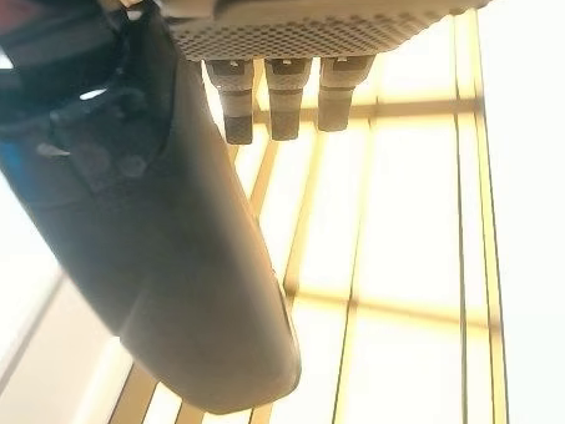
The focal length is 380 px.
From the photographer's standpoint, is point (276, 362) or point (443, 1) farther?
point (276, 362)

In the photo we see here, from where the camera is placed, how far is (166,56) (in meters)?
0.052

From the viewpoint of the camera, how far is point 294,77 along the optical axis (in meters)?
0.132

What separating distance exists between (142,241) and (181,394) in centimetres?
5.2

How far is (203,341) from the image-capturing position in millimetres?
77

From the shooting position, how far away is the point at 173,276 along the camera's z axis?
0.214 ft

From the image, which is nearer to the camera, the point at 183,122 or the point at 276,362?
the point at 183,122

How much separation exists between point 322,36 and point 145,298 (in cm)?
6.0

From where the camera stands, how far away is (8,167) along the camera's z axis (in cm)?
4.8

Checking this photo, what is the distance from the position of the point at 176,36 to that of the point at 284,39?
0.021 metres

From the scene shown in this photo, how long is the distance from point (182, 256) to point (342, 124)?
4.53 inches

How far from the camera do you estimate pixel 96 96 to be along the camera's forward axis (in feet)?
0.147

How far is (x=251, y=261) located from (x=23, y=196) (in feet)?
0.136

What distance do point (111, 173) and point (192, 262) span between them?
22 millimetres

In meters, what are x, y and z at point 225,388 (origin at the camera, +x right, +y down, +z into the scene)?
(-0.014, 0.042, 0.090)

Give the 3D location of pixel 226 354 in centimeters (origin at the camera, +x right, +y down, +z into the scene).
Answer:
(-1.2, 3.1, 8.1)

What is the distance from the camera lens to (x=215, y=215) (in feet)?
0.209

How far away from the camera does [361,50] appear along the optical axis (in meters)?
0.083

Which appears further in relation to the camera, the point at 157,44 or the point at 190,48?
the point at 190,48

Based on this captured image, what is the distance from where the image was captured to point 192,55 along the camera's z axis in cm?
8.6

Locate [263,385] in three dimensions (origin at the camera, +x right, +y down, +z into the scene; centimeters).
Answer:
(-0.5, 4.3, 9.4)
